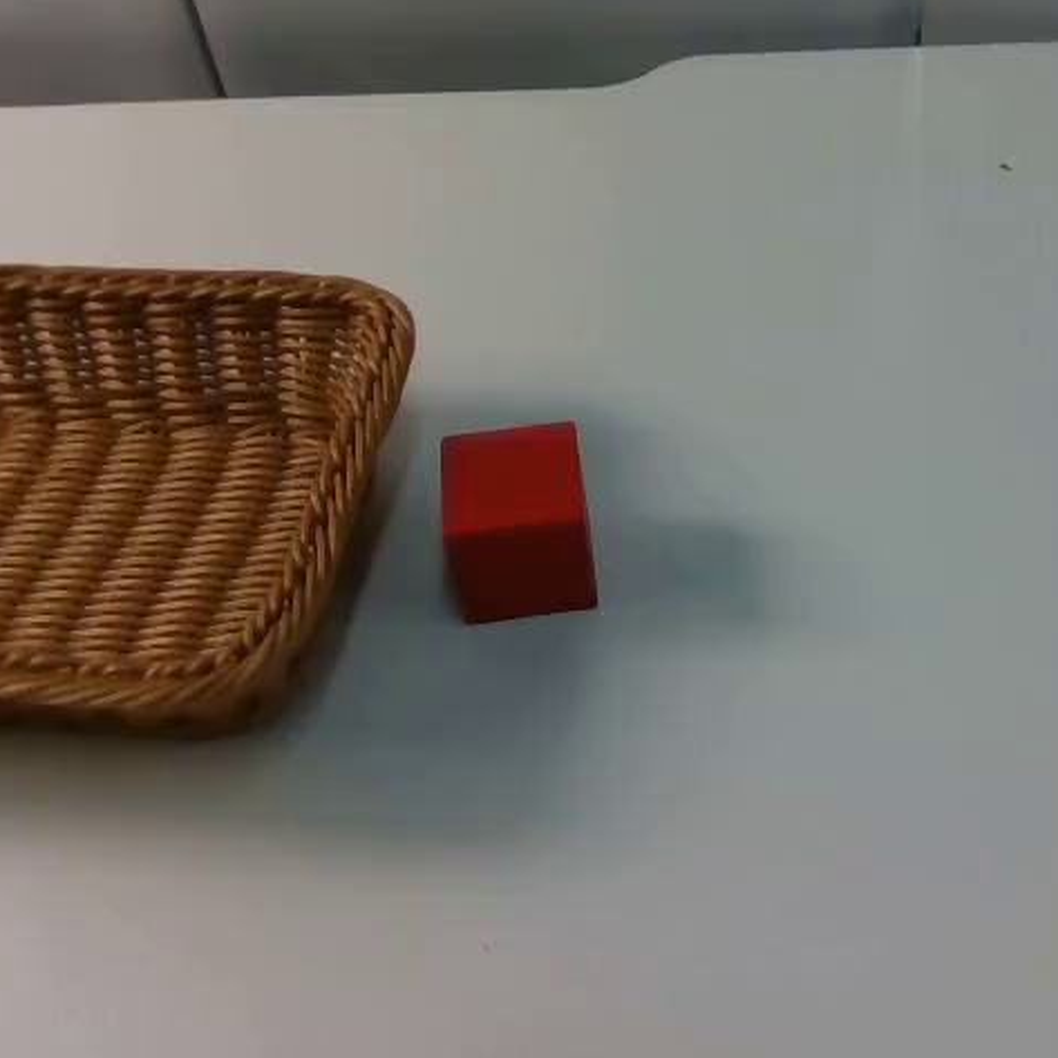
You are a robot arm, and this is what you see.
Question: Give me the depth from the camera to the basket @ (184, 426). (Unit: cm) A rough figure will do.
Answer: about 56 centimeters

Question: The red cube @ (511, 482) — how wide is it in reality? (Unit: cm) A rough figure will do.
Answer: about 5 centimeters

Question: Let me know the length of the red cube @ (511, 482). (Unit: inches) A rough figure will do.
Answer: about 3 inches

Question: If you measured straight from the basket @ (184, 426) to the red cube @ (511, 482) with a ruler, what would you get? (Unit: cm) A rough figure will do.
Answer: about 17 centimeters

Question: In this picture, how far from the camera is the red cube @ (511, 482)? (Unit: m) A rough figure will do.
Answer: about 0.47 meters

